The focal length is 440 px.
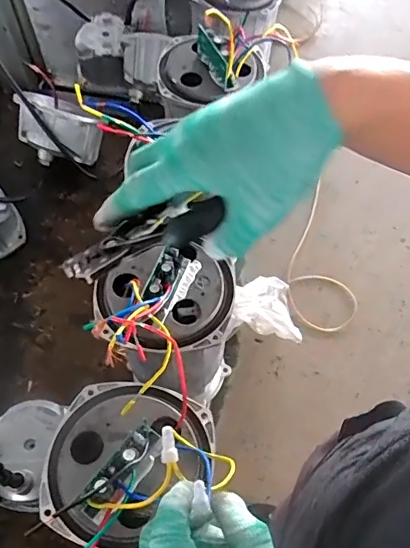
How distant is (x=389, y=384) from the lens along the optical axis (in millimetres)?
1478

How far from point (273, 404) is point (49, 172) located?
1.003 meters

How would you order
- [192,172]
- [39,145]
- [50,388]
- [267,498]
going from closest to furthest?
1. [192,172]
2. [50,388]
3. [39,145]
4. [267,498]

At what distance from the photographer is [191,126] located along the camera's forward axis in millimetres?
305

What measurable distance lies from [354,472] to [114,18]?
0.928m

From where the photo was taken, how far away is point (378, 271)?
1.710 m

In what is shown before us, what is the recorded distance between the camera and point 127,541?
31.2 cm

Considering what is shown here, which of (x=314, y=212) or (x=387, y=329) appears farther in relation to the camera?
(x=314, y=212)

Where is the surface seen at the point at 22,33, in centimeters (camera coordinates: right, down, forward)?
(-31.4, -40.6, 87.3)

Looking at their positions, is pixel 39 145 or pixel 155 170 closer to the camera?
pixel 155 170

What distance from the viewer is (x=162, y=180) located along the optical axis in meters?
0.304

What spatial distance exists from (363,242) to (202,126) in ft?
5.268

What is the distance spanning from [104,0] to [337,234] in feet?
3.467

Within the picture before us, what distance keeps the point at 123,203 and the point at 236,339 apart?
1.234m

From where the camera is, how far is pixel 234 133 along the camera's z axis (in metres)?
0.286

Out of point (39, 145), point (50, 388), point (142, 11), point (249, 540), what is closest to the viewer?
point (249, 540)

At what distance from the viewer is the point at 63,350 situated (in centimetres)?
64.3

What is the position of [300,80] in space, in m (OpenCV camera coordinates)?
(0.057, -0.111, 0.283)

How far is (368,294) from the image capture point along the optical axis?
1666 millimetres

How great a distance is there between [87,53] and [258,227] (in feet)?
2.490

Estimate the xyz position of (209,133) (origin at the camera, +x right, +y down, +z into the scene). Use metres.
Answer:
(0.003, -0.083, 0.291)

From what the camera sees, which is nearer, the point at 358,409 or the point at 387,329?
the point at 358,409

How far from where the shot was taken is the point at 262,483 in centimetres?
129.4
